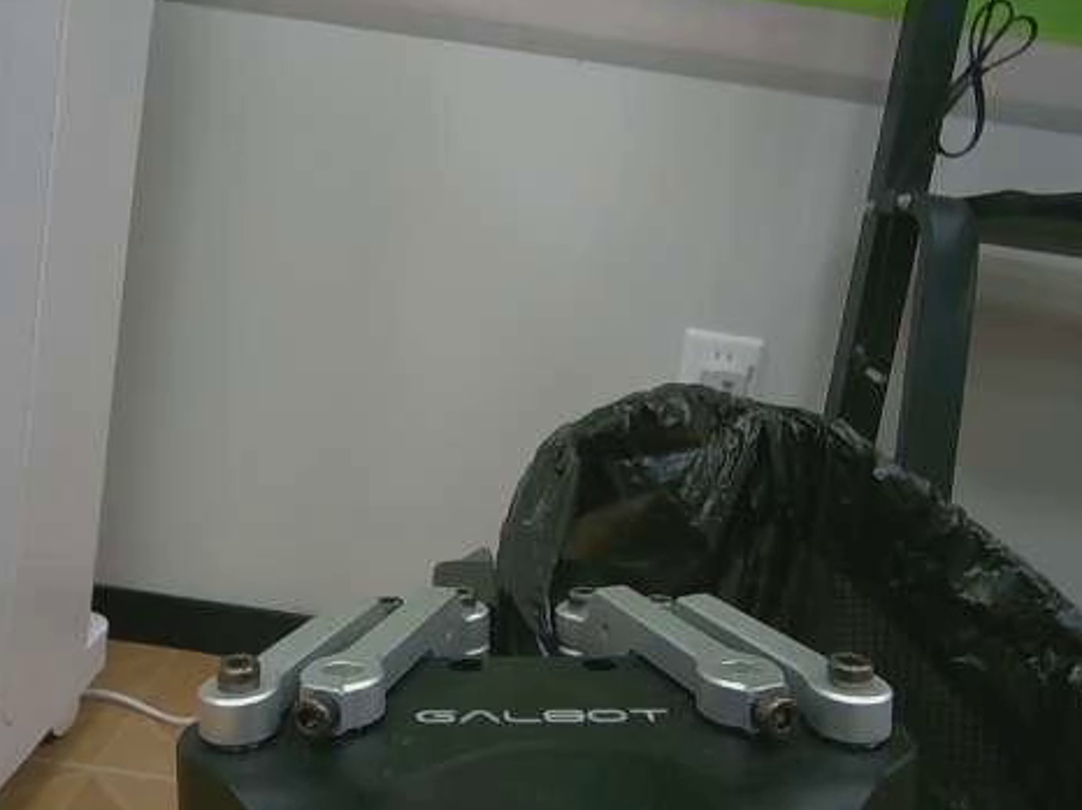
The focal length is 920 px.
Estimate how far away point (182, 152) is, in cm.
94.1
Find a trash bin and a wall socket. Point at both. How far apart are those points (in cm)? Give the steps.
Trash bin: at (841, 558), depth ≈ 27.7 cm
Wall socket: at (718, 360), depth ≈ 95.5 cm
Offset in the image plane ≈ 16.2 cm
Depth offset = 95.5 - 27.7 = 67.8 cm
Distance = √(offset in the image plane² + depth offset²) = √(16.2² + 67.8²) = 69.7 cm
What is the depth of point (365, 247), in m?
0.95
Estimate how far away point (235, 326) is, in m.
0.96
